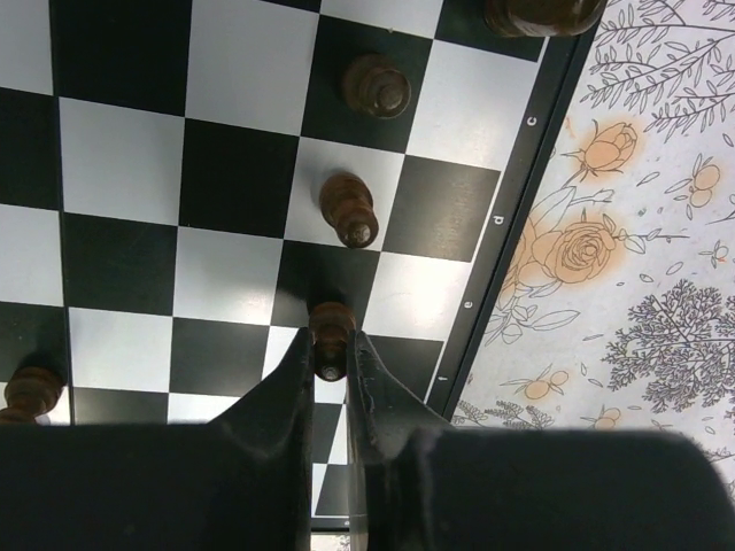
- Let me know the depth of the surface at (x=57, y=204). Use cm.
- roughly 13.4 cm
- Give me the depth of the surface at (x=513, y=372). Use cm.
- roughly 21.7 cm
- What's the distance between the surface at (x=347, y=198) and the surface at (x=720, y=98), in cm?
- roughly 13.9 cm
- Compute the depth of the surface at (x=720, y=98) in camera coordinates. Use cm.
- roughly 17.8 cm
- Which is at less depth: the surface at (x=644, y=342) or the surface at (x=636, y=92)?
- the surface at (x=636, y=92)
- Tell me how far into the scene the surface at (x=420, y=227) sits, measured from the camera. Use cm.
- roughly 15.9 cm
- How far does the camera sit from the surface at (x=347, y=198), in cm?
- roughly 13.8 cm
